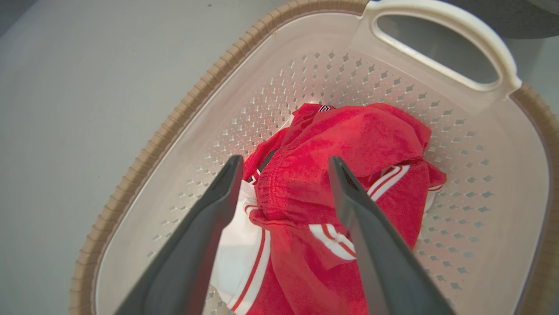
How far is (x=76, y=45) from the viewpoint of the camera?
0.371m

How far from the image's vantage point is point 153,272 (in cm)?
5.5

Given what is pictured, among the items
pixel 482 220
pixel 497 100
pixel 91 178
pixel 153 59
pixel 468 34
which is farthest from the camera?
pixel 153 59

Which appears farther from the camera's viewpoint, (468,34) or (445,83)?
(445,83)

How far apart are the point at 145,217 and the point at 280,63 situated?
156 mm

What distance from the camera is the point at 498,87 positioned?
14.2cm

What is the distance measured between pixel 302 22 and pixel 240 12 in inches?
10.64

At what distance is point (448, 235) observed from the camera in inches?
7.70

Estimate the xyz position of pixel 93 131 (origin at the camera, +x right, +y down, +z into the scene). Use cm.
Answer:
(-29.5, -3.0, 33.0)

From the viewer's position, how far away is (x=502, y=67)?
12.7cm

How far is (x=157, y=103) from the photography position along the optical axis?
337 millimetres

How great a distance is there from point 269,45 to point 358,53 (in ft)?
0.259

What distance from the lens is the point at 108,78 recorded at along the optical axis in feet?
1.153

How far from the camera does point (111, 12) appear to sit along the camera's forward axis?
385 millimetres

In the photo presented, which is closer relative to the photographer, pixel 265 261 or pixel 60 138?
pixel 265 261

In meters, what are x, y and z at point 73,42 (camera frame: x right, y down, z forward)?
(-0.381, -0.200, 0.374)

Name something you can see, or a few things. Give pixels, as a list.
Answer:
- clothing [363,140]

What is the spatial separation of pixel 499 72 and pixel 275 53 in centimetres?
15.3
